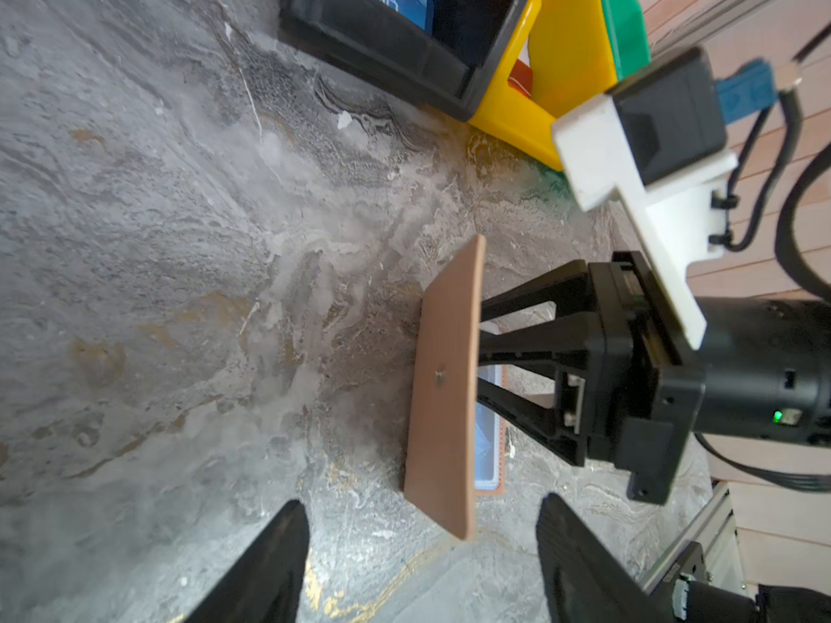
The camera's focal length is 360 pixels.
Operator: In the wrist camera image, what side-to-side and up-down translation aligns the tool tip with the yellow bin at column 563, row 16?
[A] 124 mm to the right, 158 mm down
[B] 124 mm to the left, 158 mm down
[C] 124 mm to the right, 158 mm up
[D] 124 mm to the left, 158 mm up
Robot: C
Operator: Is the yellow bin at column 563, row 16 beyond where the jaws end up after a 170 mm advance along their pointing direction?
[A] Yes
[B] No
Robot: A
